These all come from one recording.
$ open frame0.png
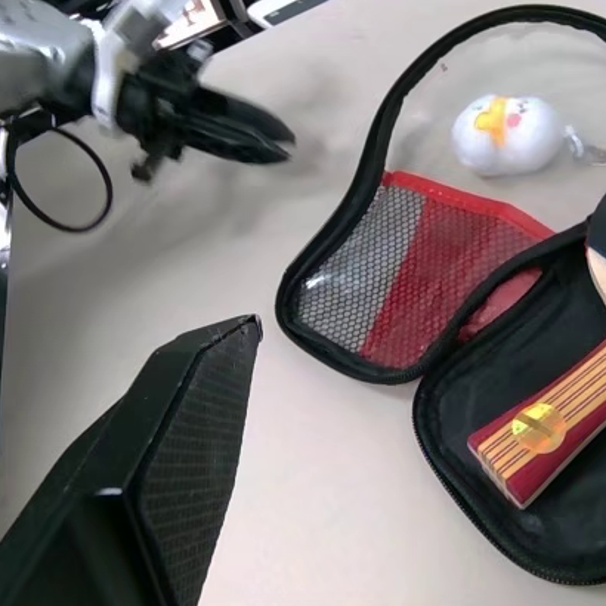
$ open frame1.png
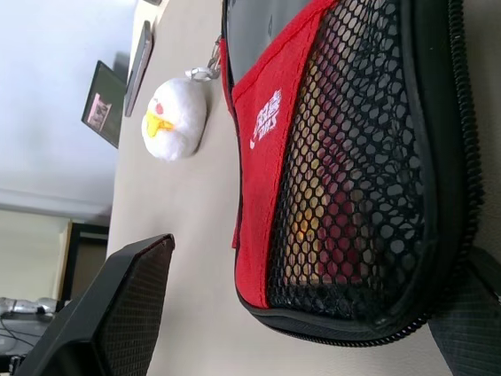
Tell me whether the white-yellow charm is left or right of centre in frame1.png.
left

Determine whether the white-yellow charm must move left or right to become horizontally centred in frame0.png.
left

